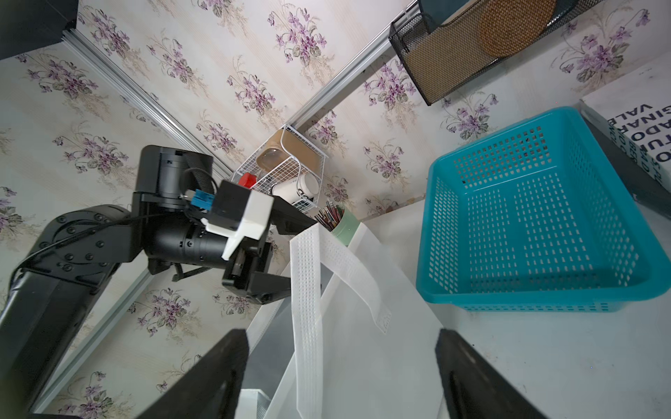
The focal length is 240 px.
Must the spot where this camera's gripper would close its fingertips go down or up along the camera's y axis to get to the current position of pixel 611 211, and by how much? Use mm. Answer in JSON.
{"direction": "up", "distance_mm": 47}

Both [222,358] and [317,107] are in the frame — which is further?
[317,107]

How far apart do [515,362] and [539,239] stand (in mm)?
198

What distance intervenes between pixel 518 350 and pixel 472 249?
183mm

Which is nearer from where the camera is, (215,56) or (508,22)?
(508,22)

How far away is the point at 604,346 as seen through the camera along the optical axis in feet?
0.947

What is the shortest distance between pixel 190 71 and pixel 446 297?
82.8 centimetres

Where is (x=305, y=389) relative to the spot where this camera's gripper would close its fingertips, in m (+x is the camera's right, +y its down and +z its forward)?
(-0.025, 0.077, 0.082)

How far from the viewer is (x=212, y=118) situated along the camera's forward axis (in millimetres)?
765

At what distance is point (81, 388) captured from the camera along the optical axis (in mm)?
525

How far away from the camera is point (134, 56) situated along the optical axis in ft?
2.235

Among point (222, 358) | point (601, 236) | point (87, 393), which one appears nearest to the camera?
point (222, 358)

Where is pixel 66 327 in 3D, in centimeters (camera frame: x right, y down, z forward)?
(-26.3, 10.8, 22.8)

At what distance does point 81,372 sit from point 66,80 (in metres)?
0.699

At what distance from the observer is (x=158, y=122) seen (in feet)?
2.548

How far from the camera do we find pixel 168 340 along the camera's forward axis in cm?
65.6

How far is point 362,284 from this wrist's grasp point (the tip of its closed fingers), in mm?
139

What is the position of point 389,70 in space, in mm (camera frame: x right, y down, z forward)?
(120, -297, 545)

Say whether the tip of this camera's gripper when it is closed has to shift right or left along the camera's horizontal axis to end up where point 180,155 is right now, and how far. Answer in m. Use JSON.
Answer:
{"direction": "left", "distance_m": 0.178}

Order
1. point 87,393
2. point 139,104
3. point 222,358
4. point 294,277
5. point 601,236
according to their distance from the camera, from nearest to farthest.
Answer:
point 222,358, point 294,277, point 601,236, point 87,393, point 139,104

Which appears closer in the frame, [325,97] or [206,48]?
[325,97]

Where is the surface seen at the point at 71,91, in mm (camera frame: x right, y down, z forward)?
(-731, -298, 644)

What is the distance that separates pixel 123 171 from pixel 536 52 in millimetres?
1051

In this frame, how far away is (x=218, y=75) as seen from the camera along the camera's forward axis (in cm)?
66.3

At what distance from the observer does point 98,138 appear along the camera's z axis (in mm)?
660

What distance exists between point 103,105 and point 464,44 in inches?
37.35

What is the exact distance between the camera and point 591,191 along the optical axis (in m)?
0.347
